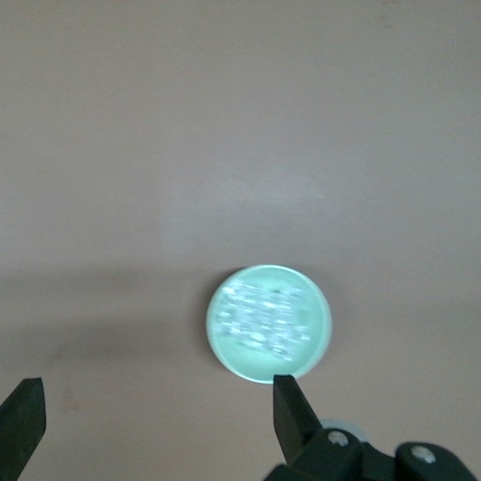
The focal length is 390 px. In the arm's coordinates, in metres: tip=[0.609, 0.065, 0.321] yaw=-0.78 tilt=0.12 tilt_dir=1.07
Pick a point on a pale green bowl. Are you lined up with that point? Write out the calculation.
Pale green bowl: pixel (257, 365)
Where the gripper would land: (182, 288)
Offset right in the image ≈ 0.087 m
Offset up in the image ≈ -0.088 m
Image right, in the arm's axes = (cos(yaw), sin(yaw)) = (cos(-0.78), sin(-0.78)) = (0.711, -0.703)
Image up, in the arm's axes = (-sin(yaw), cos(yaw)) = (0.703, 0.711)
Move = offset right × image right + offset up × image up = 0.087 × (0.711, -0.703) + (-0.088) × (0.703, 0.711) = (0.000, -0.124) m
Target = tip + move = (0.609, 0.065) + (0.000, -0.124) = (0.609, -0.059) m
Distance to move = √(0.000² + (-0.124)²) = 0.124 m
Lined up (within 0.02 m)? 0.124 ≥ 0.02, so no
